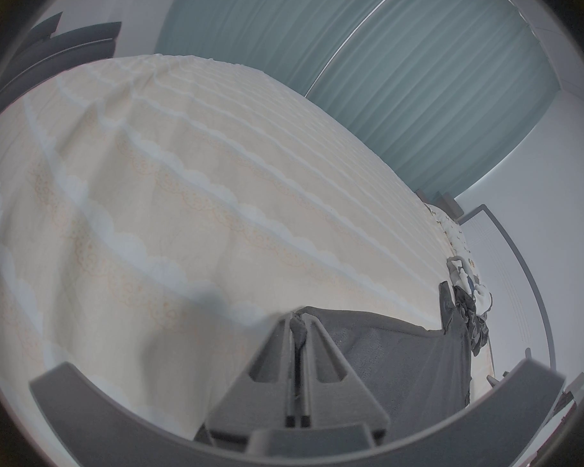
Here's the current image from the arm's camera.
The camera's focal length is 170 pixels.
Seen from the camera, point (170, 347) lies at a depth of 6cm.
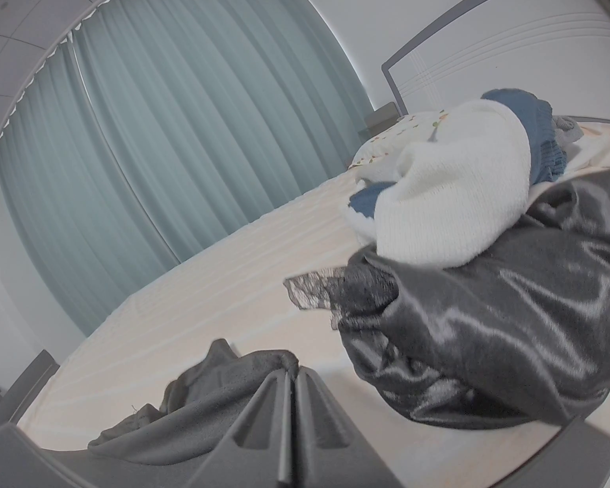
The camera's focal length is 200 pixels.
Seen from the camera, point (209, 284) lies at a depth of 41cm.
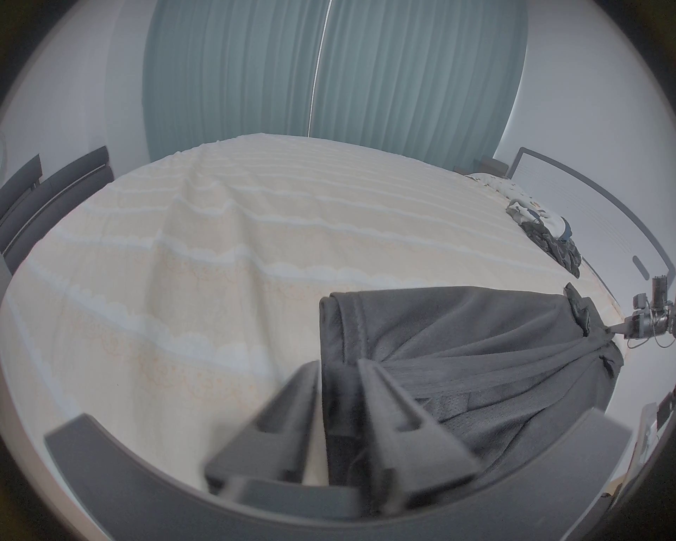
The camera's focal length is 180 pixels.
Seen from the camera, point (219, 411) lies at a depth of 6cm.
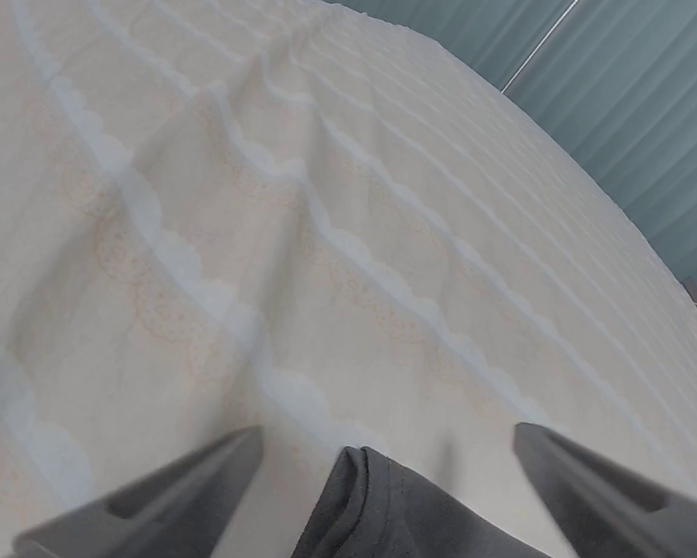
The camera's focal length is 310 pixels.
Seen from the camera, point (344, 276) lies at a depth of 15cm.
